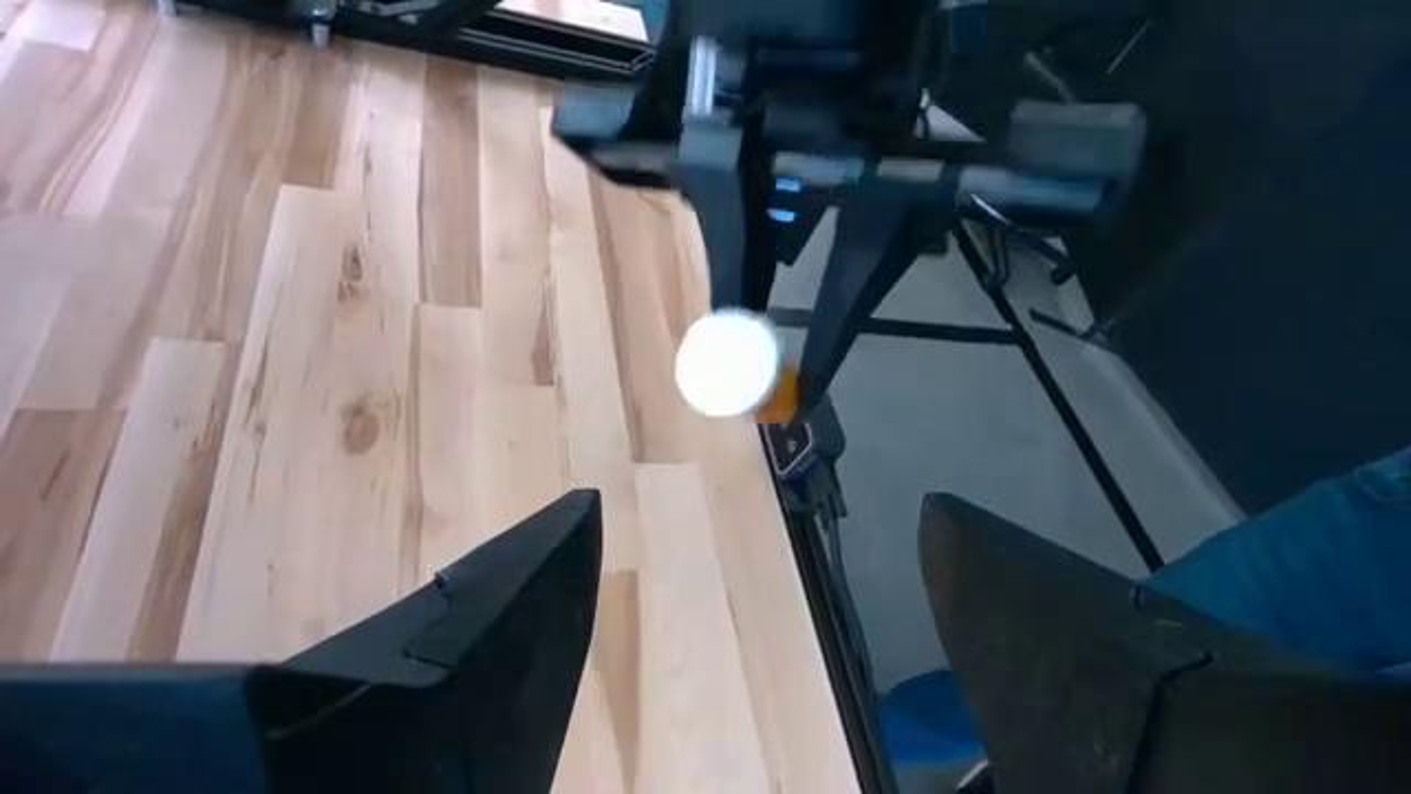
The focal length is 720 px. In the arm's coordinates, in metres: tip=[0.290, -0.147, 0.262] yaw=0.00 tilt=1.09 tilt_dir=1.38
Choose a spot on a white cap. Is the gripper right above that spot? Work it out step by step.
White cap: at (733, 349)
Where the gripper would land: below the image
Error right in the image ≈ 0.011 m
Error up in the image ≈ 0.082 m
Image right, in the arm's axes = (cos(yaw), sin(yaw)) = (cos(0.00), sin(0.00)) = (1.000, 0.000)
Image up, in the arm's axes = (-sin(yaw), cos(yaw)) = (0.000, 1.000)
Move = error right × image right + error up × image up = 0.011 × (1.000, 0.000) + 0.082 × (0.000, 1.000) = (0.011, 0.082) m
New position = tip + move = (0.290, -0.147) + (0.011, 0.082) = (0.301, -0.065) m
Length of the move = √(0.011² + 0.082²) = 0.083 m
Lined up (within 0.02 m)? 0.083 ≥ 0.02, so no
